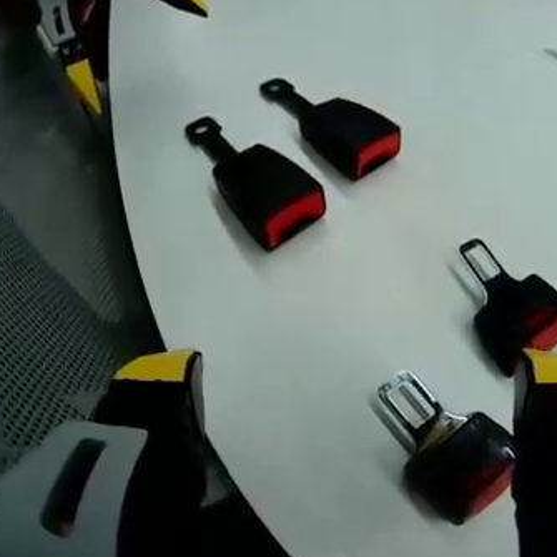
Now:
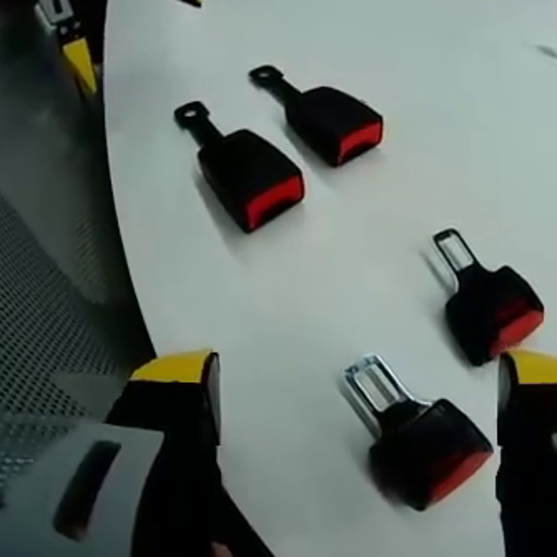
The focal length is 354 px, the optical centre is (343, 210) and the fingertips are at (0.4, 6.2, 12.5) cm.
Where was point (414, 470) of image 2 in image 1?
[450, 485]
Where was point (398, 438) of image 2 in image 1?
[433, 453]
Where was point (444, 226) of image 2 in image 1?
[469, 237]
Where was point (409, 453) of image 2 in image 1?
[445, 467]
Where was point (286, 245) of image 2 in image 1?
[310, 262]
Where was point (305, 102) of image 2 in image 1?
[318, 114]
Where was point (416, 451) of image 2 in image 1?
[452, 465]
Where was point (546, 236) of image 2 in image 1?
out of view
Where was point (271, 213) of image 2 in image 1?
[293, 230]
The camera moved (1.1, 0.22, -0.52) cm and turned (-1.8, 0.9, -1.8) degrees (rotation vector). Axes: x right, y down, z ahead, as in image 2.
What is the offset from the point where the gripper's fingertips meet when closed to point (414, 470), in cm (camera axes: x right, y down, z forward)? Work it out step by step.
Same point in image 1: (450, 485)
Lens distortion: too large to triangulate
Estimated depth ≈ 12.6 cm
Right of the camera ≈ 3.2 cm
Down from the camera ≈ 11.8 cm
Offset = (right, down, depth) - fingertips = (3.2, 11.8, 12.6) - (0.4, 6.2, 12.5) = (2.8, 5.6, 0.1) cm
Between the fingers? no
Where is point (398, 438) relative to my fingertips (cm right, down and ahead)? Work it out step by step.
Same point in image 1: (433, 453)
Lens distortion: too large to triangulate
Estimated depth ≈ 13.8 cm
Right of the camera ≈ 2.5 cm
Down from the camera ≈ 10.5 cm
Offset = (right, down, depth) - fingertips = (2.5, 10.5, 13.8) - (0.4, 6.2, 12.5) = (2.1, 4.3, 1.3) cm
Between the fingers? no
